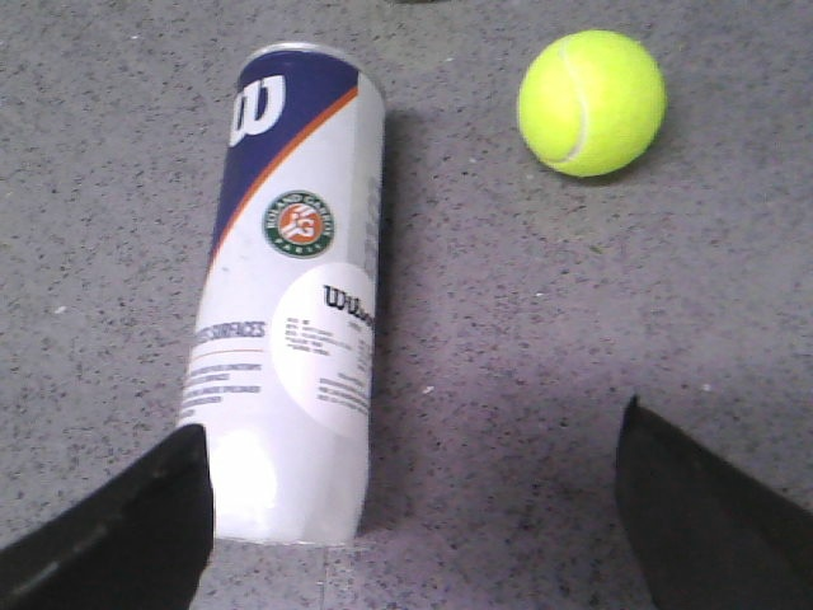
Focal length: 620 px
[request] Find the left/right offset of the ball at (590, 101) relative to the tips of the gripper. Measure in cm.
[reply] Right: 7.6 cm
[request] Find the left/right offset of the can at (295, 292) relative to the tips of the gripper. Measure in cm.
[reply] Left: 4.1 cm
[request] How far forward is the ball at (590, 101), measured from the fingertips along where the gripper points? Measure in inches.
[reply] 6.8 in
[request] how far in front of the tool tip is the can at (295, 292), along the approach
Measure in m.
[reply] 0.112 m
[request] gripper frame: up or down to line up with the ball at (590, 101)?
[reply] Up
